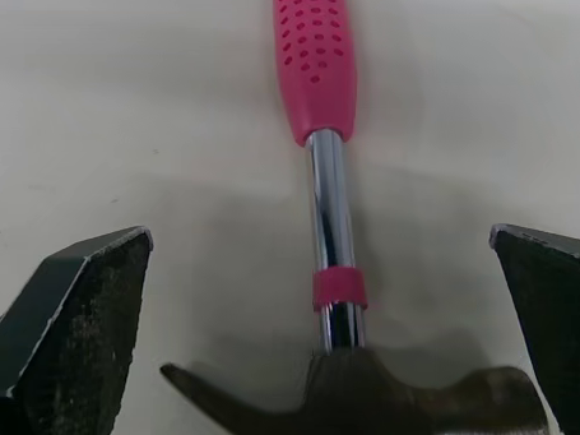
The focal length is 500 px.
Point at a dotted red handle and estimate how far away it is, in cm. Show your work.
Pixel: (314, 37)
Edge pixels: (275, 27), (347, 18)
Span in pixels = sqrt((347 - 275)**2 + (27 - 18)**2) = 73 px
Actual span ~ 2.1 cm
Depth = focal length * actual span / span in pixels = 500 * 2.1 / 73 = 14.4 cm
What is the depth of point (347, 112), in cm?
13.0
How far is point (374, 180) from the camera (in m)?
0.13
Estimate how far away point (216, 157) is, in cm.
13.4
